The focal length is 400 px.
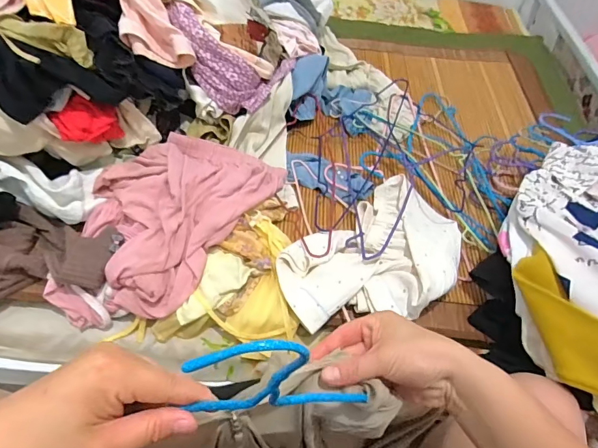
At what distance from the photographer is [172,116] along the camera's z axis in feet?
2.573

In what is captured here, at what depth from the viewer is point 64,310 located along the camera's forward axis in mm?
560

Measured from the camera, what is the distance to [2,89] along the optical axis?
0.528 metres

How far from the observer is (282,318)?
1.864ft

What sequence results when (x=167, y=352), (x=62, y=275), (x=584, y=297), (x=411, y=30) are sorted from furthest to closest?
(x=411, y=30) > (x=167, y=352) > (x=62, y=275) > (x=584, y=297)

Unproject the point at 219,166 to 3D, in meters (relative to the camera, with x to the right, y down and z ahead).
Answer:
(-0.133, -0.096, 0.675)

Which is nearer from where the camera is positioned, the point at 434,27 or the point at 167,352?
the point at 167,352

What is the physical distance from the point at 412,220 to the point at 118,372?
50.1 cm

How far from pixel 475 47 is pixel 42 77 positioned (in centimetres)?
104.1

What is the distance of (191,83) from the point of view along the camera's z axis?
719 millimetres

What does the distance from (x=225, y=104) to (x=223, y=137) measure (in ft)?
0.196

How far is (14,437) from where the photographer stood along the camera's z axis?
224 mm

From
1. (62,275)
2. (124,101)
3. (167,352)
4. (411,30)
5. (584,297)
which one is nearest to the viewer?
(584,297)

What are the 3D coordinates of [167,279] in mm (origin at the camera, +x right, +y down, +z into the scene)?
(-184, 77, 565)

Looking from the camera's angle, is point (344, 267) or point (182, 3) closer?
point (344, 267)

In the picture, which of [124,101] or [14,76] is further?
[124,101]

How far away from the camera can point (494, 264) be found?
22.67 inches

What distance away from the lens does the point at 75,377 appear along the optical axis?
0.238 m

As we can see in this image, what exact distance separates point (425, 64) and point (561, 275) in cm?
71.4

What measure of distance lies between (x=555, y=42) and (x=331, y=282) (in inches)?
42.21

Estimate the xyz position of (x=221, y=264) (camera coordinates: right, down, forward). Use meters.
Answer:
(-0.114, 0.060, 0.592)

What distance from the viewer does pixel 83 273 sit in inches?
21.22

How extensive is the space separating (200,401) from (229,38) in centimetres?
61.9
